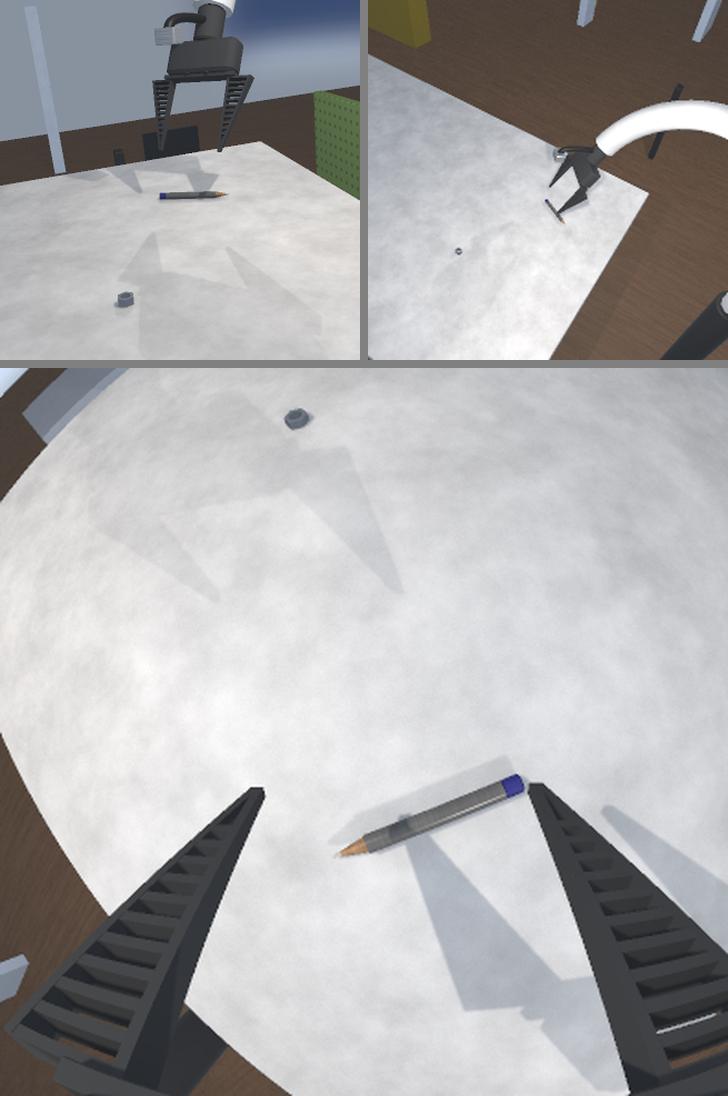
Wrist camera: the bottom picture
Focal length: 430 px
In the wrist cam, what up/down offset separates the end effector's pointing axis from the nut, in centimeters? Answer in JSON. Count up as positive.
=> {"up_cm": 19.4}
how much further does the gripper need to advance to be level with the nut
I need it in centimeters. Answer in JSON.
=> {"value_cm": 21.6}
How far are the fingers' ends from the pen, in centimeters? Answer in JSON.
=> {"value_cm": 7.3}
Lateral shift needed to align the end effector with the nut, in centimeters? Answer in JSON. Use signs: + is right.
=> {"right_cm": -8.1}
